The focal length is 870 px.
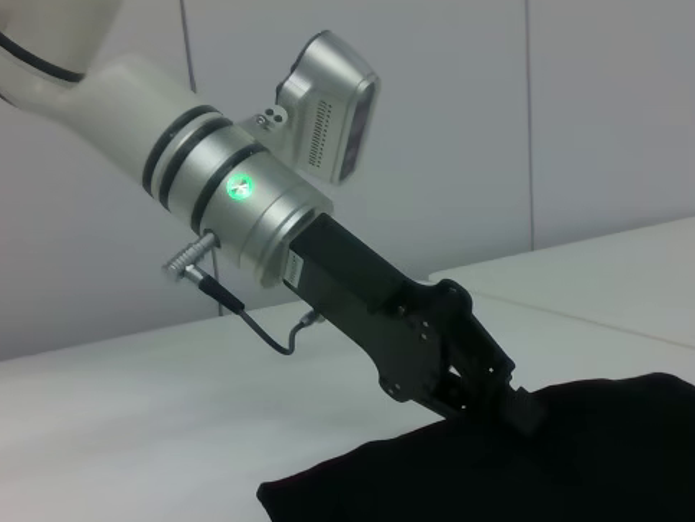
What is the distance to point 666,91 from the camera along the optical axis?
109.6 cm

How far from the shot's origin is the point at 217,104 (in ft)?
2.900

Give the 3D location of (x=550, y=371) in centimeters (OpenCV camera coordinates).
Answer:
(14.0, 7.7, 60.3)

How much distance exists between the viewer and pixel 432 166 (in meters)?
0.990

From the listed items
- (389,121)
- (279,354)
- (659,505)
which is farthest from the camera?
(389,121)

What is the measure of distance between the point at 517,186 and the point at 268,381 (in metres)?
0.508

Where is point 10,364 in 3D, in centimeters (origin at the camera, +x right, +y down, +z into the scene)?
(-28.9, 8.9, 74.5)

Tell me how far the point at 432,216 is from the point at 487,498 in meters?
0.607

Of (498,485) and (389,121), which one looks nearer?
(498,485)

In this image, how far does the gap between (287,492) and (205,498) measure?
0.051 metres

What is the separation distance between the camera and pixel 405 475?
0.447 meters

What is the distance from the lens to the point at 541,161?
3.429 feet

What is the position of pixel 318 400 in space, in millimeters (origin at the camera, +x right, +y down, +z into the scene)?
(-20, 95, 590)

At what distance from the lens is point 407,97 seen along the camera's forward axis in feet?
3.159

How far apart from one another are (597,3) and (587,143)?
159 millimetres

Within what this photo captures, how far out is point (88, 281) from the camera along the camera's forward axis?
0.856 m

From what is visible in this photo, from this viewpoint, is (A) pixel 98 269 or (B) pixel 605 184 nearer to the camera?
(A) pixel 98 269

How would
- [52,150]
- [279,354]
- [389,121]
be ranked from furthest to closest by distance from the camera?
[389,121]
[52,150]
[279,354]

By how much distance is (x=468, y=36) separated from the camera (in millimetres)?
979

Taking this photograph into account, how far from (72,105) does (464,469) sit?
0.286 meters

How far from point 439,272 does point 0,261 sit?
1.476 ft

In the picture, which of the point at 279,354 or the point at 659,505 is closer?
the point at 659,505

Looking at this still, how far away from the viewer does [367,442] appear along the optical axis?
1.676 ft
